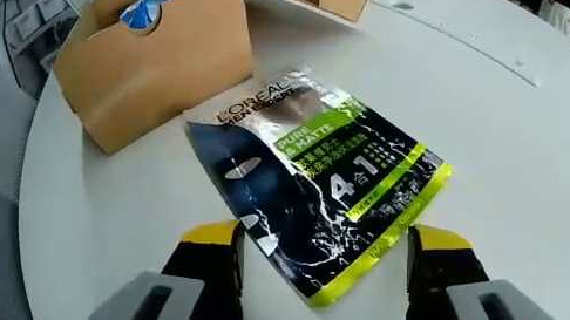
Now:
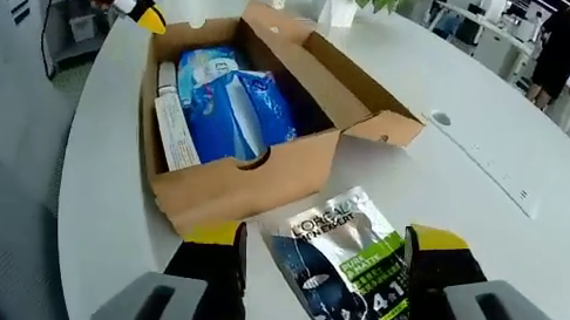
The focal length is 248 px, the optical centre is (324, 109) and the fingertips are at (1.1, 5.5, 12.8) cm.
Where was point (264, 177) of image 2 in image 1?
[168, 48]
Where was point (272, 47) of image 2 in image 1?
out of view
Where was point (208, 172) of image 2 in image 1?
[102, 43]
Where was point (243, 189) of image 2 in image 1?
[150, 67]
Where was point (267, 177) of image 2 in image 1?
[172, 47]
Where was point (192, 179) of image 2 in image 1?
[87, 53]
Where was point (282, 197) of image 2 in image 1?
[202, 81]
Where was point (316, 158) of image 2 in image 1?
[221, 16]
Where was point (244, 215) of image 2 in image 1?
[167, 113]
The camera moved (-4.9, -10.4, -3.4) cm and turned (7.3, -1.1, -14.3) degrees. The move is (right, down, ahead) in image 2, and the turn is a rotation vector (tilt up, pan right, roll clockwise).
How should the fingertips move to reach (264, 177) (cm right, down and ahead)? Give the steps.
In image 1: (168, 48)
Lens distortion: too large to triangulate
Depth by eye ≈ 18.4 cm
Right of the camera ≈ -4.6 cm
Down from the camera ≈ 5.3 cm
From the fingertips = (right, down, depth) − fingertips = (-4.6, 5.3, 18.4) − (1.1, 5.5, 12.8) = (-5.7, -0.2, 5.6) cm
Between the fingers? no
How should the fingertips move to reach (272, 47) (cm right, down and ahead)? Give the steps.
In image 1: out of view, so can't triangulate
Depth by eye ≈ 31.1 cm
Right of the camera ≈ -6.7 cm
Down from the camera ≈ -8.0 cm
From the fingertips = (right, down, depth) − fingertips = (-6.7, -8.0, 31.1) − (1.1, 5.5, 12.8) = (-7.8, -13.5, 18.3) cm
Between the fingers? no
